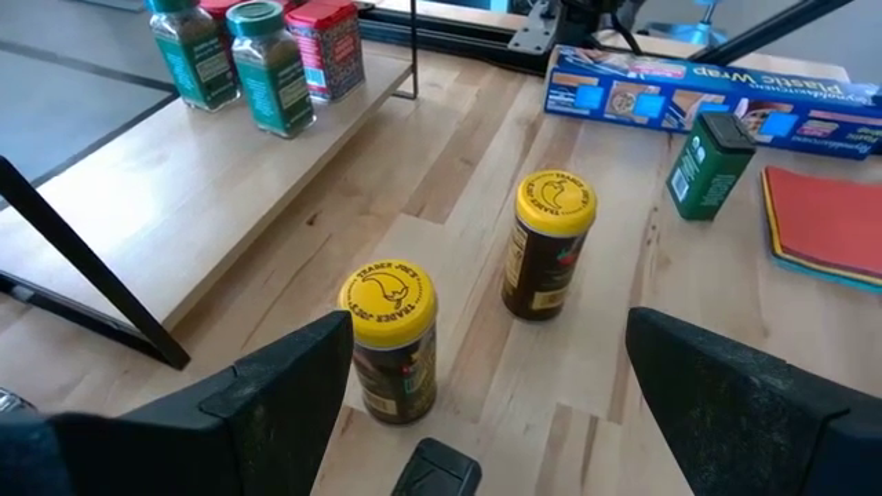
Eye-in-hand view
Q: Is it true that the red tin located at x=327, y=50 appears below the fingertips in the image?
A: No.
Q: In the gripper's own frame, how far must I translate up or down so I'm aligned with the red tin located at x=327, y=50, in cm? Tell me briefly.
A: Go 9.2 centimetres up.
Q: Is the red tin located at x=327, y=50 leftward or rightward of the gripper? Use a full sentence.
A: With respect to the fingers, the red tin located at x=327, y=50 is located on the left.
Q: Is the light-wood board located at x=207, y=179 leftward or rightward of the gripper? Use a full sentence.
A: With respect to the fingers, the light-wood board located at x=207, y=179 is located on the left.
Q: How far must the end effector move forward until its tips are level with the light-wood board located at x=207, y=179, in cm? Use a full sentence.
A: Looking down the gripper's axis, the fingertips are behind the light-wood board located at x=207, y=179 by 28.2 centimetres.
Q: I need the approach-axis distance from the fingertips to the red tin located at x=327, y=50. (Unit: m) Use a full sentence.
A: The along-axis distance from the fingertips to the red tin located at x=327, y=50 works out to 0.368 metres.
